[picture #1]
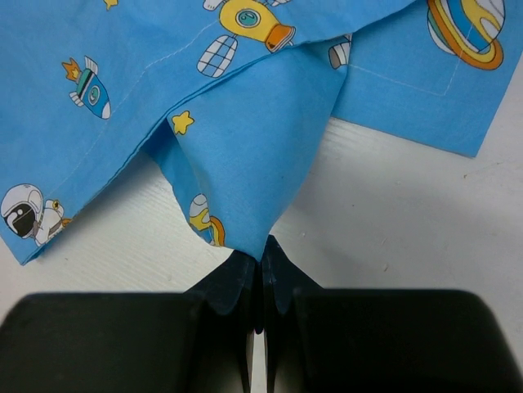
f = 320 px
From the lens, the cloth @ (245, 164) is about 13.1 cm away.
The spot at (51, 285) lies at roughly 23.4 cm from the camera.
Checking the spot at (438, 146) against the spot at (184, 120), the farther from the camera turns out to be the spot at (438, 146).
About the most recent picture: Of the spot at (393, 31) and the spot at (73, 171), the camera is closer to the spot at (393, 31).
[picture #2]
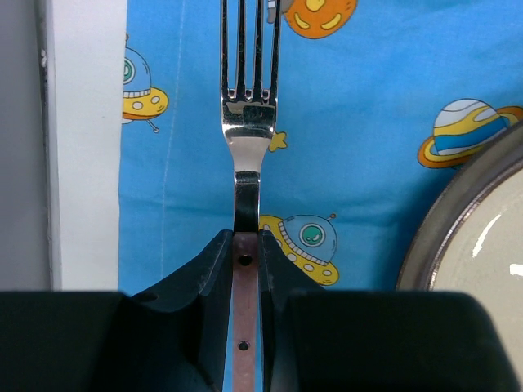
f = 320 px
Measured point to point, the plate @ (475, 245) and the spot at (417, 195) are 3.9 cm apart.
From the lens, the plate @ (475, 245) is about 16.4 cm away.
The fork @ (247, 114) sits 13.8 cm from the camera.
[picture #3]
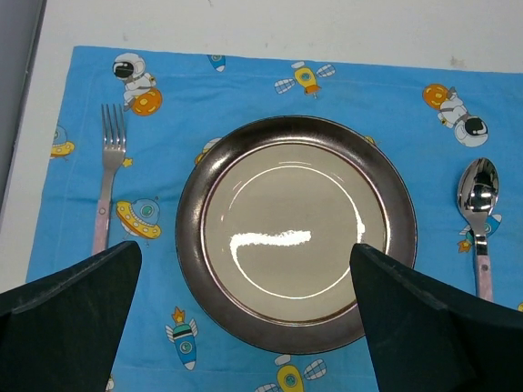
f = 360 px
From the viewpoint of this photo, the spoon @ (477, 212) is 35.0 cm away.
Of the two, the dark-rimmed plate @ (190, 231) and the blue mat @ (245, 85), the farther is the blue mat.
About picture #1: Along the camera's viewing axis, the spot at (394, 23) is 17.0 cm out.
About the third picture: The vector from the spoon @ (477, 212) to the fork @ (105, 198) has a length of 37.4 cm.
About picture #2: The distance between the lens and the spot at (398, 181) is 17.0 cm.
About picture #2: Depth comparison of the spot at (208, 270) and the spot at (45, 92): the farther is the spot at (45, 92).
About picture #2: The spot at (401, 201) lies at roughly 17.2 cm from the camera.
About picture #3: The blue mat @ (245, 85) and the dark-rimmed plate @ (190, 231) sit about 17.2 cm from each other.
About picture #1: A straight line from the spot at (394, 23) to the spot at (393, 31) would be 0.4 cm long.
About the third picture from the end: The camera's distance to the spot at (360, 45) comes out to 17.4 cm.
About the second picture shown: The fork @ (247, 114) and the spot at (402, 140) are 8.5 cm apart.
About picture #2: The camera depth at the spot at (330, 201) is 17.5 cm.
